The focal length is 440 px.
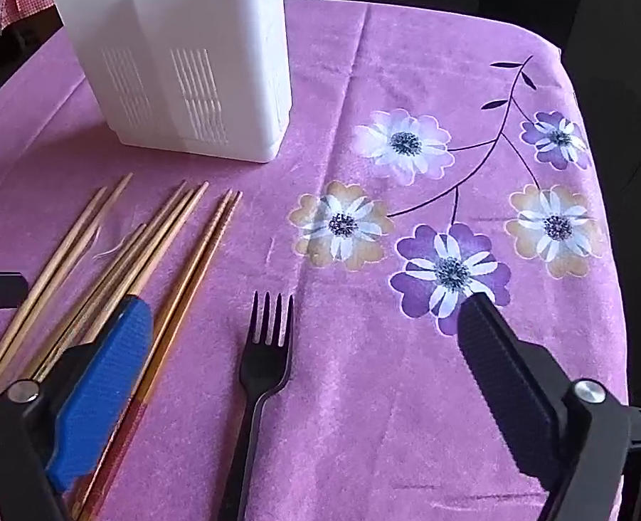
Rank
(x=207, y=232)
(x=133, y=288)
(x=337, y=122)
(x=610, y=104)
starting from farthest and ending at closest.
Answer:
1. (x=610, y=104)
2. (x=337, y=122)
3. (x=207, y=232)
4. (x=133, y=288)

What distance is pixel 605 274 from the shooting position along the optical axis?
241 mm

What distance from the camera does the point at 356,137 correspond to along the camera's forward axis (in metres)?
0.31

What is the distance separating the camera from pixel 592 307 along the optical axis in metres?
0.23

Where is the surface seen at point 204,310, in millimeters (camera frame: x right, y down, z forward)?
(-65, 29, 241)

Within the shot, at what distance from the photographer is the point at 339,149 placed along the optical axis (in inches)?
11.84

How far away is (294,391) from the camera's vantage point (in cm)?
21.7

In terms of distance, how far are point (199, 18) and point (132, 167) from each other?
141 mm

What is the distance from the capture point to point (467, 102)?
0.33m

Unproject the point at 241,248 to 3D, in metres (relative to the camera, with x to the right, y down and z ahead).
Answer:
(-0.047, -0.007, 0.262)

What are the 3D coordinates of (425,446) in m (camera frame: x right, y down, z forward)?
(0.052, 0.094, 0.200)

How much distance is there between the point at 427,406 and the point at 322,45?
0.32 meters

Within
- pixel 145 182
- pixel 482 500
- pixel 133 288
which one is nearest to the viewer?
pixel 482 500

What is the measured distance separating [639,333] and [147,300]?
94.1cm

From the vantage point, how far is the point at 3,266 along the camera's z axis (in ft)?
0.84

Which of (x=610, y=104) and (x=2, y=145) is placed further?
(x=610, y=104)

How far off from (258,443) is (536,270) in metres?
0.19

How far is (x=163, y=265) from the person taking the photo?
10.12 inches

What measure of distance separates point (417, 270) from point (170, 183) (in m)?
0.18

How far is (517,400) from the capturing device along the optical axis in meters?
0.08

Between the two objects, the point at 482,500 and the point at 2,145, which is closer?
the point at 482,500

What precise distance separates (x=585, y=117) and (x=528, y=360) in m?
1.07

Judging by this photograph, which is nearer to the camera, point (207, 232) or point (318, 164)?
point (207, 232)
